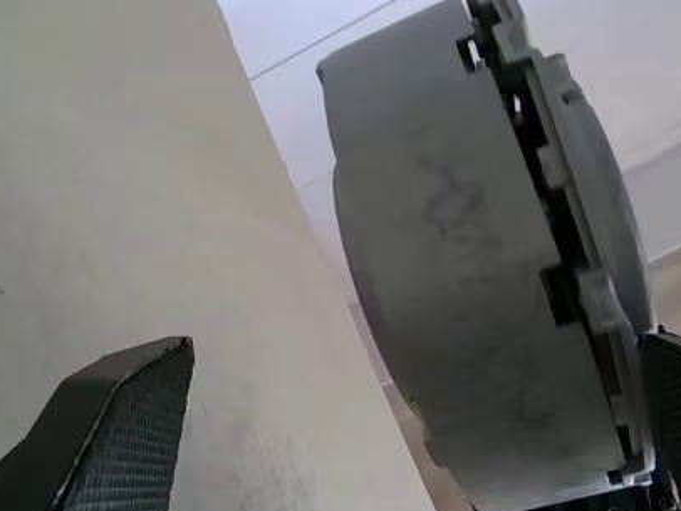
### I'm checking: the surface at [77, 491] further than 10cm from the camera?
no

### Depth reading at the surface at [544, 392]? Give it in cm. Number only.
9.7

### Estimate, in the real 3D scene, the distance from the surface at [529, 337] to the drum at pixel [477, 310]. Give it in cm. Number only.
0.8

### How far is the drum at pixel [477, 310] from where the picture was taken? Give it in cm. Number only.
9.3

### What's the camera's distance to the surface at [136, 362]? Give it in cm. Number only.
8.5

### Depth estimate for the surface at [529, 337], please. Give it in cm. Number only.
9.3

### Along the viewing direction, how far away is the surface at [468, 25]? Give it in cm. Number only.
10.9

